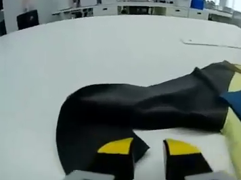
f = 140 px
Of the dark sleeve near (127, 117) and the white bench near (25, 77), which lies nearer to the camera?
dark sleeve

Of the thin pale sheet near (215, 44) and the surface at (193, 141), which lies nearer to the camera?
surface at (193, 141)

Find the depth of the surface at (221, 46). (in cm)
39

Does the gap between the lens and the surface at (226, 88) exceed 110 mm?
Yes

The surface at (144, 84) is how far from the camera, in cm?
24

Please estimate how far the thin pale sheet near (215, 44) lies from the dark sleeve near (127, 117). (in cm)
45

